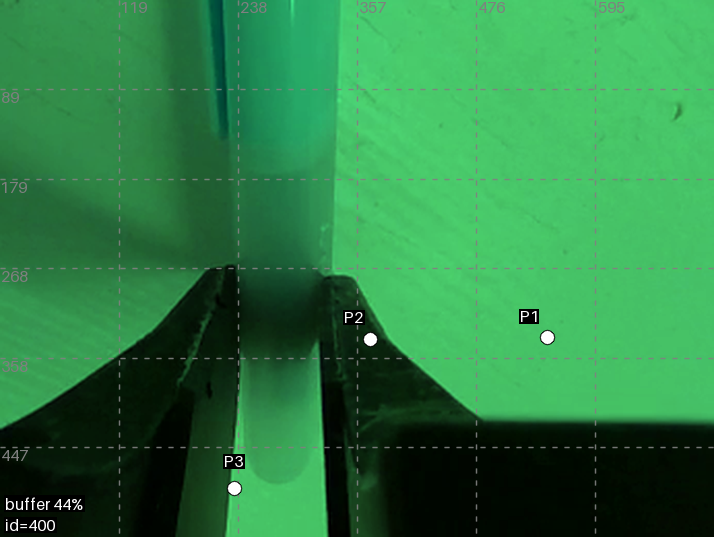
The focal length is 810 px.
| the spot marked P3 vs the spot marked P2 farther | the spot marked P3 |
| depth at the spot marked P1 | 19.0 cm |
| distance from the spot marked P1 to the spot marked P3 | 8.1 cm |
